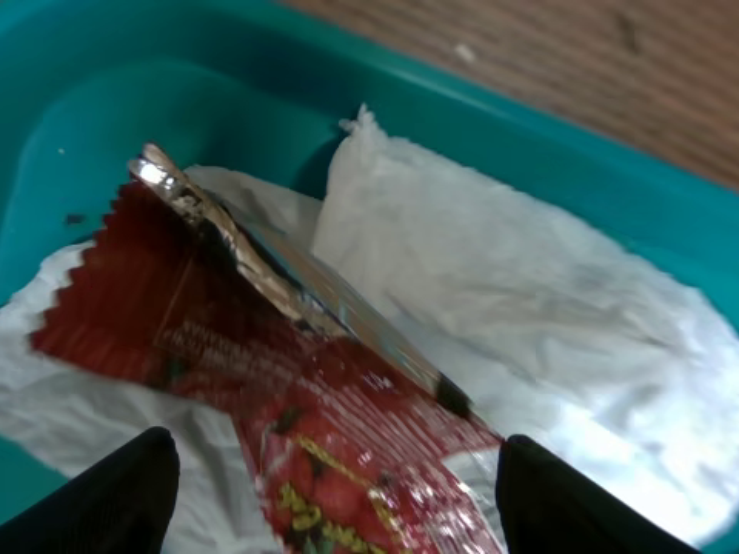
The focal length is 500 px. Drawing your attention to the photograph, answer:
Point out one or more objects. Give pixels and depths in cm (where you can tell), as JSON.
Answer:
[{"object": "crumpled white napkin", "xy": [522, 308]}, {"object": "red-and-white wrapper", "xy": [307, 402], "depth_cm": 10.2}]

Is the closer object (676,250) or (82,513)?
(82,513)

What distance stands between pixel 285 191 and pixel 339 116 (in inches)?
0.85

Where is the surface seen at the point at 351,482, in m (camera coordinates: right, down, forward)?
(-0.004, 0.045, 0.110)

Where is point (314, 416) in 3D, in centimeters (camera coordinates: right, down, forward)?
(-1.1, 2.9, 10.3)

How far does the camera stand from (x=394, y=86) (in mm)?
106

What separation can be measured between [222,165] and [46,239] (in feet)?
0.147

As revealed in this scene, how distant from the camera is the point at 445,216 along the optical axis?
0.385ft

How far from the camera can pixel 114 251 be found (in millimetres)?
89

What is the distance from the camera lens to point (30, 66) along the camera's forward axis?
9.7cm

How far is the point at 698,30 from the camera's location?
13.0 cm

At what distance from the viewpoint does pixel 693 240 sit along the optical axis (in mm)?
131

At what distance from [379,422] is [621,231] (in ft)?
0.264

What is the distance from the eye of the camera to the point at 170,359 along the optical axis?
0.096m

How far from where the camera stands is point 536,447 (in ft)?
0.284

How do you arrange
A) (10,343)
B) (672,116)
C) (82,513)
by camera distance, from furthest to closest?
(672,116), (10,343), (82,513)

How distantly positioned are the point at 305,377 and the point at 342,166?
1.84 inches

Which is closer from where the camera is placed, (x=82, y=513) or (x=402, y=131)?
(x=82, y=513)
